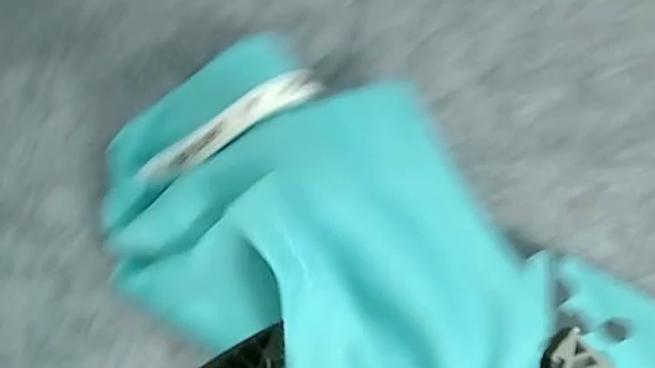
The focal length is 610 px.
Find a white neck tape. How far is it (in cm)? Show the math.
Pixel: (234, 121)
Endpoints: (138, 179), (311, 77)
Apparent span = sqrt((311 - 138)^2 + (179 - 77)^2) = 201 px
Actual span: about 7.2 cm
Depth = focal length * actual span / apparent span = 610 * 7.2 / 201 = 21.9 cm
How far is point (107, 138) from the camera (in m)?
0.22
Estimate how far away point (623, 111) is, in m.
0.21
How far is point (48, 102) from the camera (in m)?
0.22
